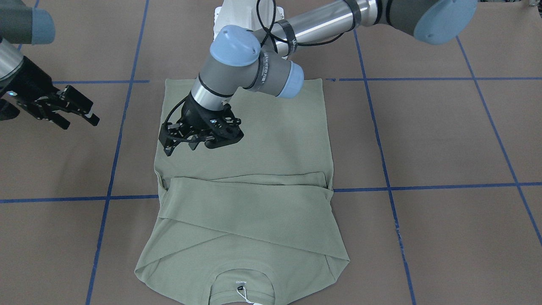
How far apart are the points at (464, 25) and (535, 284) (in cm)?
68.6
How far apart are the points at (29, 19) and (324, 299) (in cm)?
89.8
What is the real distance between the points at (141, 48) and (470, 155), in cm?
115.7
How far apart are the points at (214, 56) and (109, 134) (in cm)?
56.7
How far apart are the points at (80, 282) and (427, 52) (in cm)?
130.9
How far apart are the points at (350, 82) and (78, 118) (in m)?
0.890
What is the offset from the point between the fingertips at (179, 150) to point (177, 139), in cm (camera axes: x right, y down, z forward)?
1.8, -2.3, -6.8
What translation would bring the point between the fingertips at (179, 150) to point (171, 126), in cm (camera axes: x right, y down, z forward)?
1.8, -4.7, -10.5
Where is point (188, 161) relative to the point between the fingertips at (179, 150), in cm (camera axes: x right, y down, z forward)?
-2.5, 3.1, 16.2
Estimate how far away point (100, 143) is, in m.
0.880
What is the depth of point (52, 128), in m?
0.888
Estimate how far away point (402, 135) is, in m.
0.932
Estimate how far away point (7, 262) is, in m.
0.727
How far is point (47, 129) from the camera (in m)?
0.885
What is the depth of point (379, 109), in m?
0.973
